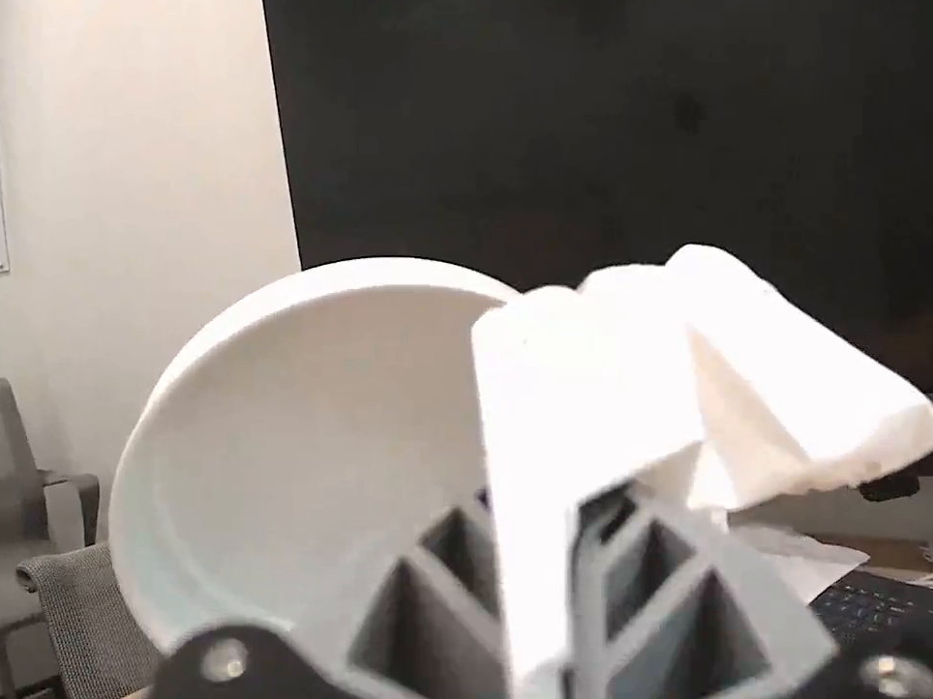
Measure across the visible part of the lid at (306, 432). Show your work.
Actual size ~ 15.2 cm
Opposite edges: (115, 572), (506, 286)
Apparent size = sqrt((506 - 115)**2 + (572 - 286)**2) = 484 px
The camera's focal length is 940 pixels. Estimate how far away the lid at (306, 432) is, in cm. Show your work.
Depth = focal length * actual size / apparent size = 940 * 15.2 / 484 = 29.5 cm
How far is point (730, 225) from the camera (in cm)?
96.6
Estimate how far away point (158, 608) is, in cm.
28.9
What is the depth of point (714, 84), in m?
0.959
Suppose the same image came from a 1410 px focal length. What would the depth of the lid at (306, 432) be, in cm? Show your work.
Depth = focal length * actual size / apparent size = 1410 * 15.2 / 484 = 44.3 cm
